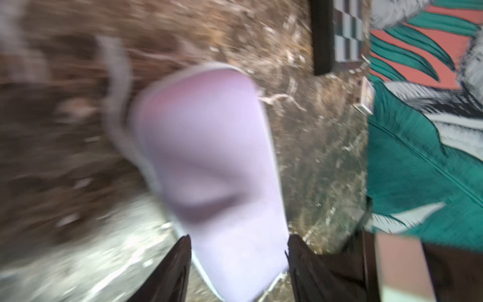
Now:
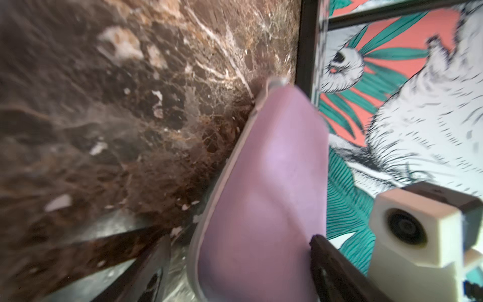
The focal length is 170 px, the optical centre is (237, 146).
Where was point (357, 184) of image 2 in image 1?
[444, 141]
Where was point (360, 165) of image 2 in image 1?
[449, 116]
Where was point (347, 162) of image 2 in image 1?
[427, 115]
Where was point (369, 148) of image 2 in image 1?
[466, 88]
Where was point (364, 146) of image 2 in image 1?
[457, 87]
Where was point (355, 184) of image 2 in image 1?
[441, 142]
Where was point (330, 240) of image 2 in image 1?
[403, 213]
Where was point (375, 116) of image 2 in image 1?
[474, 39]
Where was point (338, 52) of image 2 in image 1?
out of view
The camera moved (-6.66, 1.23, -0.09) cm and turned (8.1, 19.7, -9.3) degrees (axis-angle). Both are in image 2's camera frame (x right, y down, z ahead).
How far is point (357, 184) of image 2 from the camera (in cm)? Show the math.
In image 1: (444, 141)
Lens distortion: small
Corrected for the turn = (444, 141) rotated by (-8.1, -19.7, 9.3) degrees = (338, 185)
Disparity in x = 338 − 357 = -19 px
Pixels from centre = 338 − 237 = 101 px
Depth = (focal length × move right − pixels from centre × move ahead) ÷ disparity = (170 × (-6.66) − 101 × (-0.09)) ÷ (-19) = (-1132.2 − (-9.09)) ÷ (-19) = -1123.11 ÷ (-19) = 59.1 cm
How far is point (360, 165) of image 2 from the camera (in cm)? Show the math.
In image 1: (449, 116)
Lens distortion: small
Corrected for the turn = (449, 116) rotated by (-8.1, -19.7, 9.3) degrees = (341, 166)
Disparity in x = 341 − 360 = -19 px
Pixels from centre = 341 − 237 = 104 px
Depth = (focal length × move right − pixels from centre × move ahead) ÷ disparity = (170 × (-6.66) − 104 × (-0.09)) ÷ (-19) = (-1132.2 − (-9.36)) ÷ (-19) = -1122.84 ÷ (-19) = 59.1 cm
